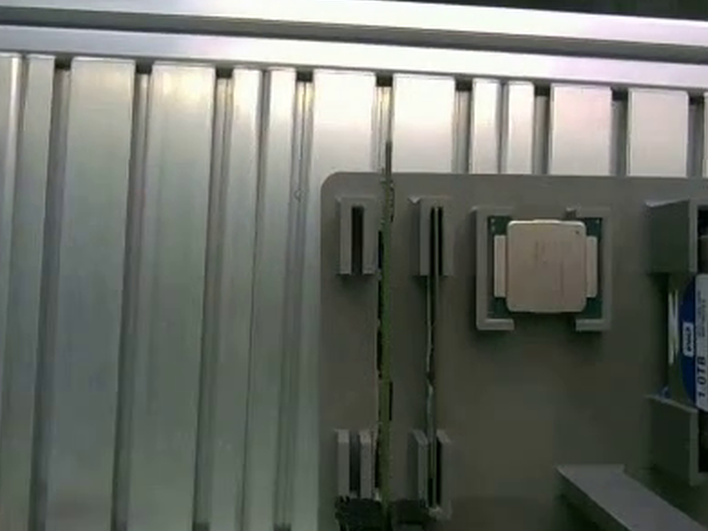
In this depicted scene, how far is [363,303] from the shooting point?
1.129 feet

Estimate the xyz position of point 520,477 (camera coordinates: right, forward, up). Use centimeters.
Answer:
(8.0, 34.6, -10.2)

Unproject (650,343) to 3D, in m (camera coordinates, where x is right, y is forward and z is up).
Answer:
(0.146, 0.350, -0.038)

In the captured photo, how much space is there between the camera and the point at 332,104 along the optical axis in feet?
1.16

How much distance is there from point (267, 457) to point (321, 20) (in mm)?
216

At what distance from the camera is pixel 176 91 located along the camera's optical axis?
349 mm

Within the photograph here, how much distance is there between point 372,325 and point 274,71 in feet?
0.44

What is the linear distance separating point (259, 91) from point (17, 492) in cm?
22.8

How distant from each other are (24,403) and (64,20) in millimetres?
189

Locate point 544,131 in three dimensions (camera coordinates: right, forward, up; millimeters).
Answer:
(96, 362, 68)

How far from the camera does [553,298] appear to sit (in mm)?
335

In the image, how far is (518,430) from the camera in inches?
13.64

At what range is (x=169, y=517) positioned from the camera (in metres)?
0.34

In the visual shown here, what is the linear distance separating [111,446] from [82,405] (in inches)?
0.97

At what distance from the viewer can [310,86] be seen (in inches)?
14.05

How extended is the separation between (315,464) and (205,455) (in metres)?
0.05

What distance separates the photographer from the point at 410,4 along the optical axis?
356 mm

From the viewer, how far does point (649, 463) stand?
35.0cm
